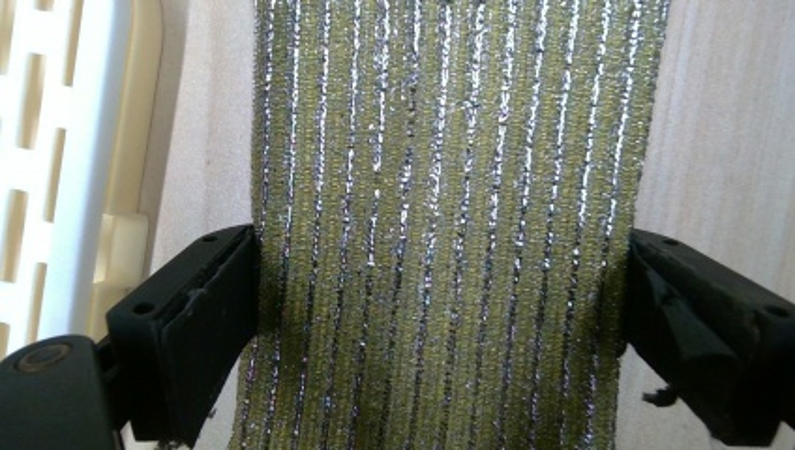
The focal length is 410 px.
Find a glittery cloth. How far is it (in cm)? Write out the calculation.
Position in the image: (454, 113)
Edge pixels: (256, 212), (627, 234)
Apparent size = √((627 - 256)² + (234 - 212)²) = 372 px
True size ≈ 7.5 cm
Depth = focal length · true size / apparent size = 410 · 7.5 / 372 = 8.3 cm
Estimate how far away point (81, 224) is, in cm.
9.2
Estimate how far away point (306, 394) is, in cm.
8.7
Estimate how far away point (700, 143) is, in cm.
9.9
